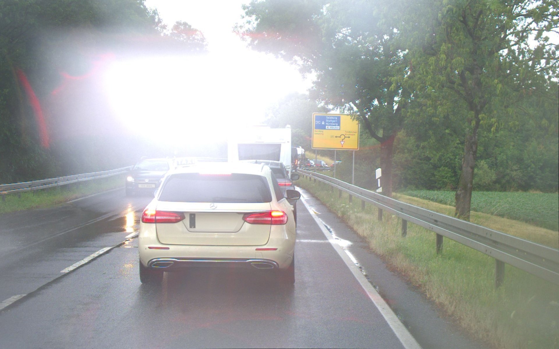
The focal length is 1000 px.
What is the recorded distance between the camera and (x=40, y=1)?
1363 inches

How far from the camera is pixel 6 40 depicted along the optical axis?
35245mm

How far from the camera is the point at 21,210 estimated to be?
89.7ft

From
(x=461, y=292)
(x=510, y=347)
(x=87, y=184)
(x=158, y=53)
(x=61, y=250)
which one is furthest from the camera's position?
(x=158, y=53)

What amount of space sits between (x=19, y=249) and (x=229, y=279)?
7.05 m

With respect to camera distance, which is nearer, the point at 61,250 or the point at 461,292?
the point at 461,292

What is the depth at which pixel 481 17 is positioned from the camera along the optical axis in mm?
29446

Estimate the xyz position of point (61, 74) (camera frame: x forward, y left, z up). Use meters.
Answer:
(38.11, 8.24, 3.66)

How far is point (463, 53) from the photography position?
87.6 ft

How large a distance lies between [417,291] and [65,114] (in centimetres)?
3624

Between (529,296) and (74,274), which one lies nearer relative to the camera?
(529,296)

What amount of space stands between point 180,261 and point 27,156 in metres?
29.5

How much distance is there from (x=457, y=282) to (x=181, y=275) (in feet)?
10.5

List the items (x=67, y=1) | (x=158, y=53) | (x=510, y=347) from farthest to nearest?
(x=158, y=53), (x=67, y=1), (x=510, y=347)

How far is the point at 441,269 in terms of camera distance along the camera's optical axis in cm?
1295

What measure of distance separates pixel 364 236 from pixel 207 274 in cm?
990

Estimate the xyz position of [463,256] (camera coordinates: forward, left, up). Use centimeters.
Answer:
(1482, -276, -126)

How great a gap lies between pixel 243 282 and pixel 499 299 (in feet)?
8.91

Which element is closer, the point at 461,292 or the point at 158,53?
the point at 461,292

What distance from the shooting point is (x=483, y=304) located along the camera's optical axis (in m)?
10.1

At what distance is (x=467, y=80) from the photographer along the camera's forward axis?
31.9 m

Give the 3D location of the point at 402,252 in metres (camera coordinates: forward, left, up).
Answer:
(15.22, -1.91, -1.23)

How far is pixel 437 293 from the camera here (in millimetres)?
11268
